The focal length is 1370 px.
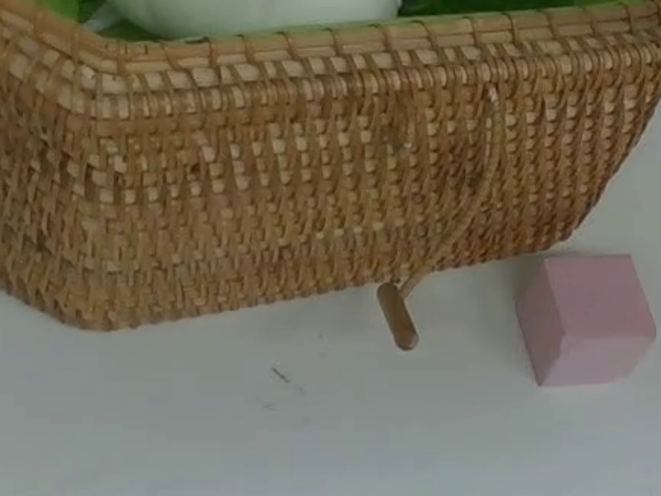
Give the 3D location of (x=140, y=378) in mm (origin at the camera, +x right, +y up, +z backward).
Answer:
(-65, -45, -472)

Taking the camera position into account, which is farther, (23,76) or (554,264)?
(554,264)

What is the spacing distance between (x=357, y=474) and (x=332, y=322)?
0.06 meters

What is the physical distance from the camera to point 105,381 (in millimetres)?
468

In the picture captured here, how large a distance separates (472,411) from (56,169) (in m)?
0.18

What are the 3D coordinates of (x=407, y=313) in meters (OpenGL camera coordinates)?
(0.027, -0.023, -0.489)

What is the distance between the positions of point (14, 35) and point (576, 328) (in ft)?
0.71

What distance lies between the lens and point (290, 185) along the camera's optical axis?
43.9cm

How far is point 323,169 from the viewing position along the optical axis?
1.434 feet

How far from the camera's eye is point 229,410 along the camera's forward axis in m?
0.47

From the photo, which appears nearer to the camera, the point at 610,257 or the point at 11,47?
the point at 11,47

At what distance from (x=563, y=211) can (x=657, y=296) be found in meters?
0.06

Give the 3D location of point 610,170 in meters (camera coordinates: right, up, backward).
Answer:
(0.103, 0.029, -0.502)

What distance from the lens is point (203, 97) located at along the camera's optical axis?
15.41 inches

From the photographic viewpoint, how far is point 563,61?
1.403ft

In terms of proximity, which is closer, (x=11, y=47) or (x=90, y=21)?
(x=11, y=47)

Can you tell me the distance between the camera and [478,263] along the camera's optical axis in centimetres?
53.0

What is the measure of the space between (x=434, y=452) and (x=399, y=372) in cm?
3.3

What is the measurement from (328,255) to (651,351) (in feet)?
0.45

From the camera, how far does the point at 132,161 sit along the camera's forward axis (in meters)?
0.40

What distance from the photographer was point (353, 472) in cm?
46.7
